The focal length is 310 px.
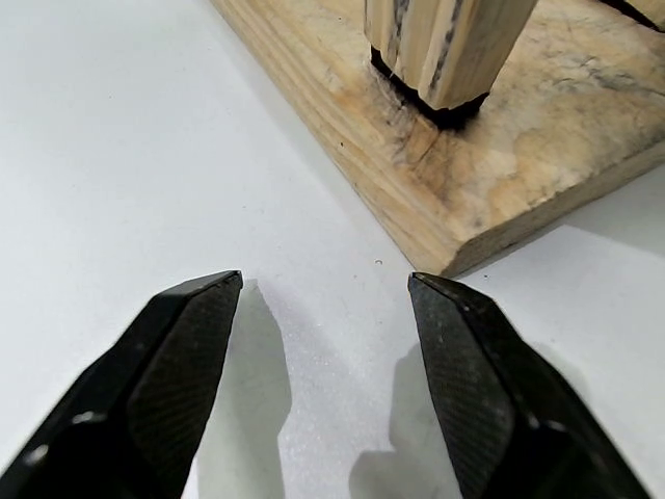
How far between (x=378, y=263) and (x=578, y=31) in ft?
0.405

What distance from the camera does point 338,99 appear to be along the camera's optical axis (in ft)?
0.367

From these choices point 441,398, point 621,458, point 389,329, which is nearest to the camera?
point 621,458

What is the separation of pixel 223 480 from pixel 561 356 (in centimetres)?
10.4

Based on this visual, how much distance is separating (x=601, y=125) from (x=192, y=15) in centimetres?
21.6

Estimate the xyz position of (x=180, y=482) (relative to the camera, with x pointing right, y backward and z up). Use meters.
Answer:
(-0.032, -0.066, -0.046)

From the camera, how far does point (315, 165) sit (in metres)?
0.134

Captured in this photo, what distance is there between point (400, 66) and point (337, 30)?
0.053m

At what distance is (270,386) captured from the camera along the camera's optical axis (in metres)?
0.096

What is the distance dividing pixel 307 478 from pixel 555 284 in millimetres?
98

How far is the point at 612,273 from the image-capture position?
106mm

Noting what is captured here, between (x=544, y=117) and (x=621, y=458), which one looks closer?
(x=621, y=458)

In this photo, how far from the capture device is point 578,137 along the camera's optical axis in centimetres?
9.7

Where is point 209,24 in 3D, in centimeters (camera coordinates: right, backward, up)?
(-7.2, -18.1, 14.0)

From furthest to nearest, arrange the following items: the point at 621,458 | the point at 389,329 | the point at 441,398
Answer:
1. the point at 389,329
2. the point at 441,398
3. the point at 621,458

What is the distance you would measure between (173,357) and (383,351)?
62 millimetres

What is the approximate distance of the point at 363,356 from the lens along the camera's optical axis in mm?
100

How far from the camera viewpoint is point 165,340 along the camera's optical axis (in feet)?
0.199

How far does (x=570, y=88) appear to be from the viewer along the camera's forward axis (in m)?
0.107

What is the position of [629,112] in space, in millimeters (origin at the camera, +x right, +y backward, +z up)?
(95, -100, 50)

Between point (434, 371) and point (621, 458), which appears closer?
point (621, 458)

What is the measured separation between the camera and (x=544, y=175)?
3.61 inches
